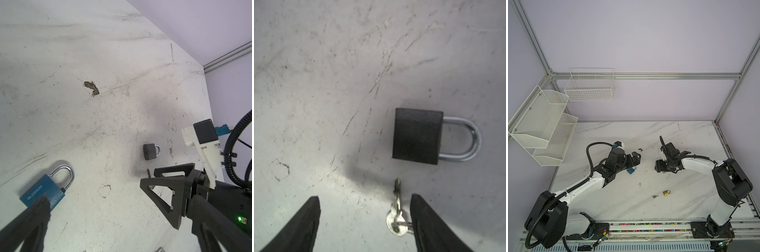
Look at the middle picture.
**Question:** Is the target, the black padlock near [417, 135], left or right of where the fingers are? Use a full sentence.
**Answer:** Horizontally, the black padlock near [417, 135] is offset from the gripper to the right.

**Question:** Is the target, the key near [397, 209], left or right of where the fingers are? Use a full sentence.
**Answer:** Horizontally, the key near [397, 209] is offset from the gripper to the right.

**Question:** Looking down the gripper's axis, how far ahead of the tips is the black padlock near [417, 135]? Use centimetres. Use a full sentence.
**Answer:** Looking down the gripper's axis, the fingertips are behind the black padlock near [417, 135] by 1.3 centimetres.

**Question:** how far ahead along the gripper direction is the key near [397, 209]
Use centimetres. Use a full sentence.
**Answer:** Moving straight along its axis, the tool tip reaches the level of the key near [397, 209] after 0.6 centimetres.

